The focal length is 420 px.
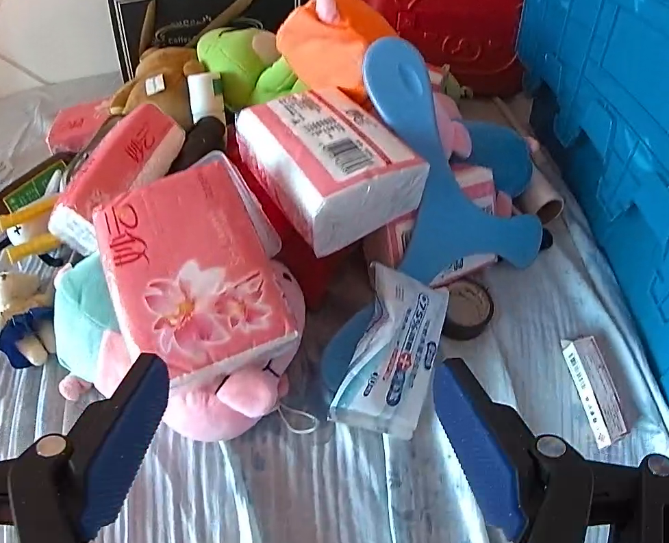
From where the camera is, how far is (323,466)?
266 mm

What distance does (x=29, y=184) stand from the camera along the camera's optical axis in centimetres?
35.8

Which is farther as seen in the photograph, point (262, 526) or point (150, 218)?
point (262, 526)

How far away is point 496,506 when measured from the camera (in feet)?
0.250

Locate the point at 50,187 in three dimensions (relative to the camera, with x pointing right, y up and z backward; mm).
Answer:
(-299, 86, -367)

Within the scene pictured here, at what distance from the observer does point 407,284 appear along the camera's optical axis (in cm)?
28.2

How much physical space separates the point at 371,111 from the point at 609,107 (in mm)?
243

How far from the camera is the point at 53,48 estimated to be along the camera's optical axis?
0.545 meters

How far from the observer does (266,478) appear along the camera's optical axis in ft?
0.844

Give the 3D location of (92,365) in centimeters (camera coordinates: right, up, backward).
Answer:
(-16.2, -6.6, -24.8)

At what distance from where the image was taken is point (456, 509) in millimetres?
248

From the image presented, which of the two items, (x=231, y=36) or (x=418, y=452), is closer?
(x=418, y=452)

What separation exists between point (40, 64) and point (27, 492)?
0.805 m

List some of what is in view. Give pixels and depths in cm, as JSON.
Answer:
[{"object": "pink tissue pack", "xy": [194, 290], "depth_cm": 20.3}, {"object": "black box", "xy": [208, 9], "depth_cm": 46.4}, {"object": "white-and-pink tissue pack", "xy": [333, 167], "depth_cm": 24.2}]

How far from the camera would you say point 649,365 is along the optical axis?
1.056 ft

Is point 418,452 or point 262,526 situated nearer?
point 262,526

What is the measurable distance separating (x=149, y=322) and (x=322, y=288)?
15.7cm

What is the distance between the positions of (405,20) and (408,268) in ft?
1.217
